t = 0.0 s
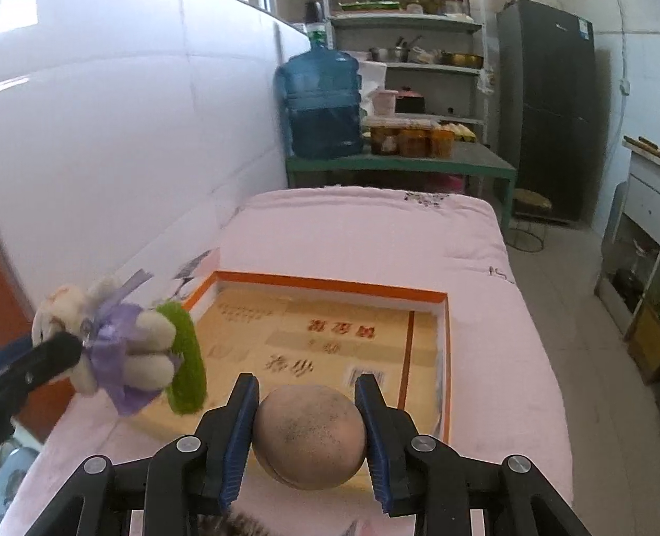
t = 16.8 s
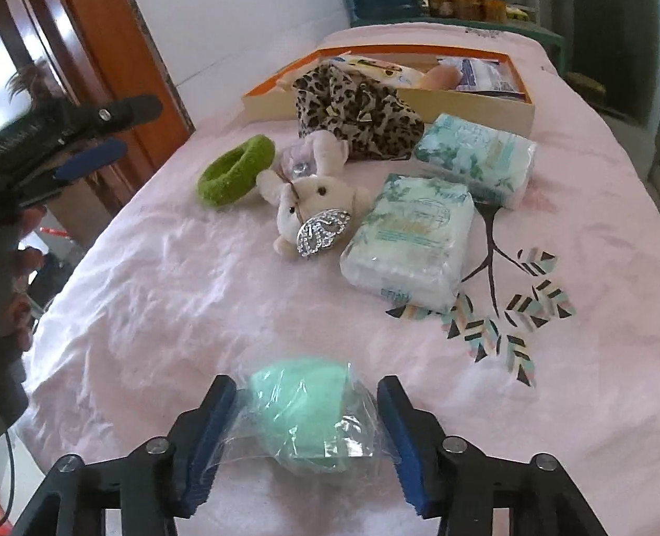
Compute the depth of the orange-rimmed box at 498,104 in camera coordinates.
Approximately 225mm.
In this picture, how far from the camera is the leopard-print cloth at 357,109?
Around 221mm.
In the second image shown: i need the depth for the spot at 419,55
Close to 398mm.
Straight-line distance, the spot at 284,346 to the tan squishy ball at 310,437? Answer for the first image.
About 256mm, straight-line.
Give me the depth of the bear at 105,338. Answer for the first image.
Roughly 125mm.
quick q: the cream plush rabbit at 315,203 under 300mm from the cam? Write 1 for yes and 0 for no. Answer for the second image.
1
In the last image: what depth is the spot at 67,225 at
It's 623mm away.
